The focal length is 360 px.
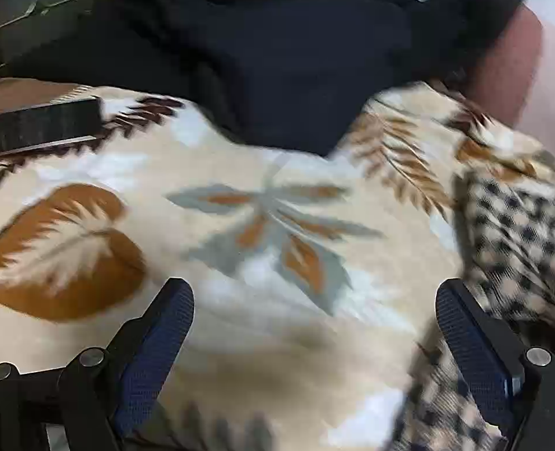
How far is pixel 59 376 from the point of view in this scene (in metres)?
0.070

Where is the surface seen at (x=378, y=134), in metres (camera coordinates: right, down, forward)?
(0.112, -0.101, 0.377)

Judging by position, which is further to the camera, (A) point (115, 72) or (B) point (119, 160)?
(A) point (115, 72)

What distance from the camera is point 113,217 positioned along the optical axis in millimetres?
255

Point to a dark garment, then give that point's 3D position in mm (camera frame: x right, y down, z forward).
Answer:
[284, 30], at (4, -187, 309)

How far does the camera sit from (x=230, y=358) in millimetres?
206

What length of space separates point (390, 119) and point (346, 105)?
88 millimetres

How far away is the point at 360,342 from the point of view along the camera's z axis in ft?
0.731

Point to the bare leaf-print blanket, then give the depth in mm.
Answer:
(99, 239), 241 mm

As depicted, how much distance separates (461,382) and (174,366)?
0.623 feet

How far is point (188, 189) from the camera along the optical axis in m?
0.293

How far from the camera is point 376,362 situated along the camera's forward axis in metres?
0.219

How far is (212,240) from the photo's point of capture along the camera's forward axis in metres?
0.263

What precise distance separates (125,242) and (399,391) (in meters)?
0.216

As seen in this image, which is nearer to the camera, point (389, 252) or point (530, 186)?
point (389, 252)

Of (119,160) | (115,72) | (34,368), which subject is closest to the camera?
(34,368)

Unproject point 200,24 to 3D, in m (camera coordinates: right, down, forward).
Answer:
(-0.084, -0.201, 0.317)

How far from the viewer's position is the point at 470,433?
0.184 metres

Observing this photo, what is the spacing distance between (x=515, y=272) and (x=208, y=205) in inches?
10.33
